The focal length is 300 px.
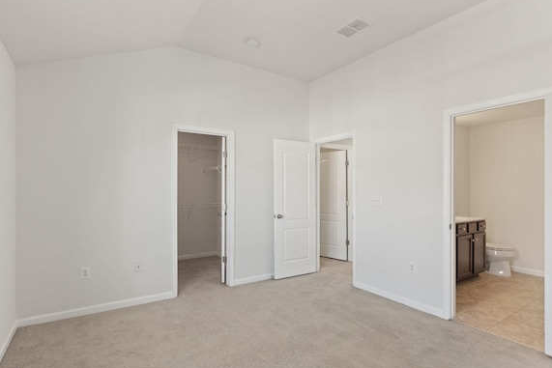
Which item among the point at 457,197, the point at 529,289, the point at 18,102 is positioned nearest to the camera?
the point at 18,102

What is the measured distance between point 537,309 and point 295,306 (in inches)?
102

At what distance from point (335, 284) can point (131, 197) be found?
2.89 meters

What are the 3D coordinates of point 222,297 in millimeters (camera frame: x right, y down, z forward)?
(-649, 1381, 3635)

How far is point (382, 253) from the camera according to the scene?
3.84 m

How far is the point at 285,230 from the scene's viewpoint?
4490mm

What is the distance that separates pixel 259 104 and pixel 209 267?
2.84 meters

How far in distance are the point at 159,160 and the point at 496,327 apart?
3867mm

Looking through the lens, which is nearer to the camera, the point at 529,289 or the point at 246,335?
the point at 246,335

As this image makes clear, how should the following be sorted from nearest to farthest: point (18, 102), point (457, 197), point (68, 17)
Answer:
point (68, 17) → point (18, 102) → point (457, 197)

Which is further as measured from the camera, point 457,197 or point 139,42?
point 457,197

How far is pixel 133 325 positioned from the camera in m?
2.88

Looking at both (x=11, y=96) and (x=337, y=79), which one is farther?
(x=337, y=79)

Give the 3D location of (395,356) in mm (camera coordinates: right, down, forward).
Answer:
(928, 1348, 2396)

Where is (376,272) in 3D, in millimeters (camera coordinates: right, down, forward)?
(1266, 1129, 3897)

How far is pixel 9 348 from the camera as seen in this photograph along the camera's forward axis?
2406mm

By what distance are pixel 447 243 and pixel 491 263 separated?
235 centimetres

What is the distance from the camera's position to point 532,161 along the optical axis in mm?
4896

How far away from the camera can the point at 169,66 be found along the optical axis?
3691mm

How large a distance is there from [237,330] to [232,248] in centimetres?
141

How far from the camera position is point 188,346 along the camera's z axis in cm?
250

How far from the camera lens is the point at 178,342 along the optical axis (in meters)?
2.57

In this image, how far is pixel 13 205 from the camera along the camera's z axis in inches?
106
